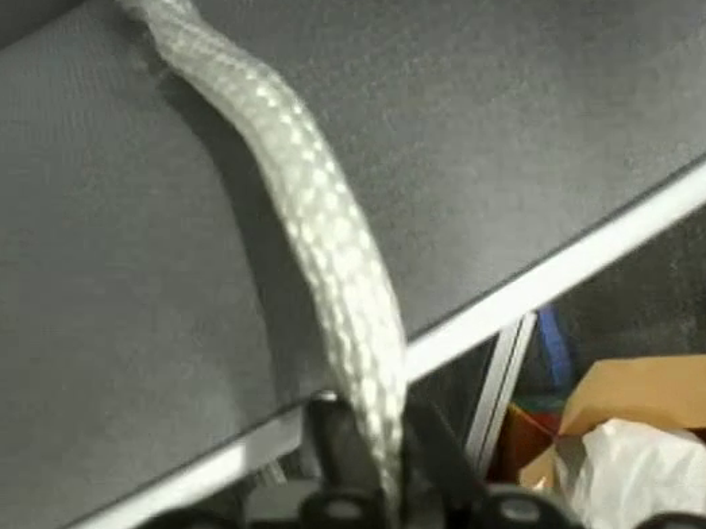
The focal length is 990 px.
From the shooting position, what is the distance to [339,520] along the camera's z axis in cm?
12.5

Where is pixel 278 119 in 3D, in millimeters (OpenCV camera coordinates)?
(-15, -28, 193)

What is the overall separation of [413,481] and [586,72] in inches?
3.81

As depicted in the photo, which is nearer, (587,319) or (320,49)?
(320,49)

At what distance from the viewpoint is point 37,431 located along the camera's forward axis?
18.4cm

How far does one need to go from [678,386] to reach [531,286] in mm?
1068

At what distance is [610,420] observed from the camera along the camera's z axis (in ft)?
3.88

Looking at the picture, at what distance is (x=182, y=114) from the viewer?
223 millimetres

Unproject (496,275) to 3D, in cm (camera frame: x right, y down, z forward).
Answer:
(2.7, 0.2, 19.6)

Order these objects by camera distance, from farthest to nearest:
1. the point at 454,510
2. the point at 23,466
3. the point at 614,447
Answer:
the point at 614,447 > the point at 23,466 > the point at 454,510

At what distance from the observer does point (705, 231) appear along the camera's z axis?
1327 mm

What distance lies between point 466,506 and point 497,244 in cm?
7.2

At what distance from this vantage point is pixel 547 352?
4.311 feet

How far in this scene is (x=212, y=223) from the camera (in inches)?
8.02

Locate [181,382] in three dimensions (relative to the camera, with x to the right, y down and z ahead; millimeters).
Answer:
(-33, 23, 187)

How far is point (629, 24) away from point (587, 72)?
13 millimetres

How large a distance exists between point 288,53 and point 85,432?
0.10m

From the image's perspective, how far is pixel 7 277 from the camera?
0.667 ft

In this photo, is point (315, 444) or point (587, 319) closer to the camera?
point (315, 444)

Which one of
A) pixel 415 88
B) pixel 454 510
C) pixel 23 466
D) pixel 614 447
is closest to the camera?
pixel 454 510

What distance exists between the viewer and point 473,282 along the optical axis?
7.72 inches

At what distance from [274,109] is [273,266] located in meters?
0.03

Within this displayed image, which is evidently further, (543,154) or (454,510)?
(543,154)
